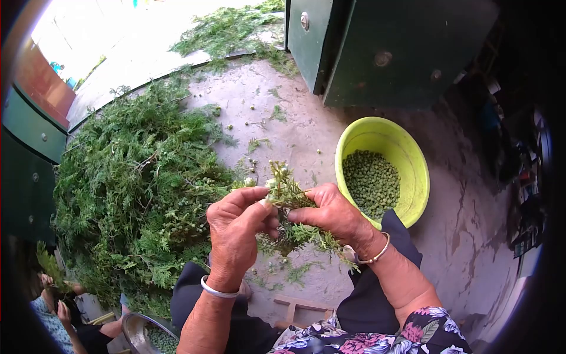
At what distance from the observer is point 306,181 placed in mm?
764

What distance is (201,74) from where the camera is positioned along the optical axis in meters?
0.91

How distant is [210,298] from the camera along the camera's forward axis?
18.2cm

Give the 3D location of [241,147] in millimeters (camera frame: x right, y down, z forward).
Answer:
(-149, -99, 791)

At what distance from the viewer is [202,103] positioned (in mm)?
847

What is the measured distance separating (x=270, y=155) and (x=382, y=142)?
1.768 feet

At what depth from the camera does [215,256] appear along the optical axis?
193mm

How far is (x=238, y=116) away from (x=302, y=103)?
0.32m

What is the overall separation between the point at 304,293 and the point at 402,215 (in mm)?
518

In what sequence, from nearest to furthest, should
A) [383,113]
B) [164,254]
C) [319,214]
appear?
1. [319,214]
2. [164,254]
3. [383,113]

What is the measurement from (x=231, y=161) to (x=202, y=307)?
63.5 cm

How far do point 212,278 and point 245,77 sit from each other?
3.152 ft

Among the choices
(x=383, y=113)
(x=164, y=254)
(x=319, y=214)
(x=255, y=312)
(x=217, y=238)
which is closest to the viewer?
(x=217, y=238)

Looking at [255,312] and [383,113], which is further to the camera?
[383,113]

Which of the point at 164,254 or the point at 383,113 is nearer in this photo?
the point at 164,254

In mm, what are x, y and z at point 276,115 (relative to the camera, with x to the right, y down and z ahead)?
(7, -258, 845)

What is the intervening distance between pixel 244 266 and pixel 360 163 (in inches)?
28.71

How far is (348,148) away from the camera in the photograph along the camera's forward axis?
2.539 ft

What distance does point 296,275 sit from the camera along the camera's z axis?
2.071ft

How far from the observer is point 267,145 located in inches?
31.31

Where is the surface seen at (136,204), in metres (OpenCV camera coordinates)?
(-0.523, 0.129, 0.527)

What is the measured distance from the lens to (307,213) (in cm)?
24.2

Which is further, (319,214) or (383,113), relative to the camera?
(383,113)
